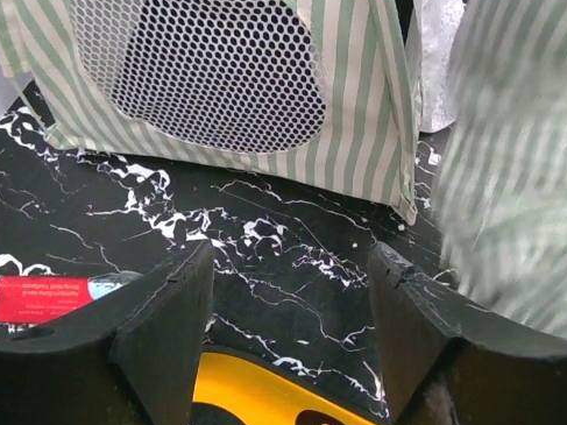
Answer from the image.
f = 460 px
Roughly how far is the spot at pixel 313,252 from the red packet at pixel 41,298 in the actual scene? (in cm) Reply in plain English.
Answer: About 24.6 centimetres, straight-line.
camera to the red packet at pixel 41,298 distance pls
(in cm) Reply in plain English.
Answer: 40.0 centimetres.
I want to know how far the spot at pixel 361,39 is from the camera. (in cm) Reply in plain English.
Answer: Roughly 26.9 centimetres.
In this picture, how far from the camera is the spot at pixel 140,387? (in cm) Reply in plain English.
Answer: It's roughly 8.4 centimetres from the lens.
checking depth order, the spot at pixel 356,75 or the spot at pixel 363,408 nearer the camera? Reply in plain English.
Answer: The spot at pixel 356,75 is nearer.
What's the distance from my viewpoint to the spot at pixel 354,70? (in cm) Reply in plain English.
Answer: It's 29.2 centimetres away.
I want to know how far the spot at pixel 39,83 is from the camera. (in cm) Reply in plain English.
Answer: That's 38.2 centimetres.
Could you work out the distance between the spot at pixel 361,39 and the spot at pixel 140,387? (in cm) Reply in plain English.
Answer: approx 24.2 centimetres
